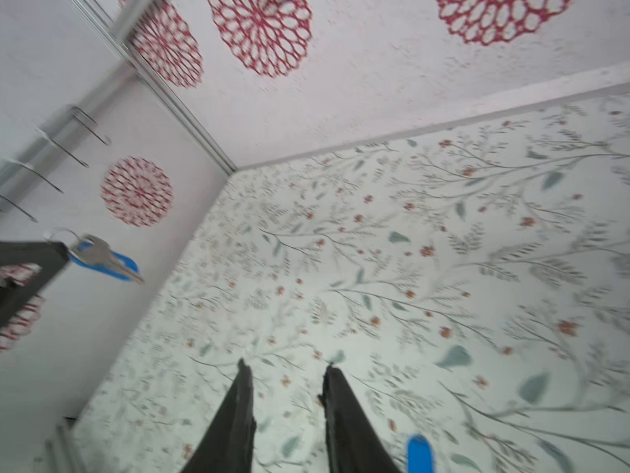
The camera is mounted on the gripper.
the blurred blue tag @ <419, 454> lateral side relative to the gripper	right
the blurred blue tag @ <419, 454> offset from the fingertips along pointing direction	68 millimetres
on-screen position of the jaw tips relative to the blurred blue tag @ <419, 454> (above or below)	above
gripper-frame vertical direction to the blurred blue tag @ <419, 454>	down
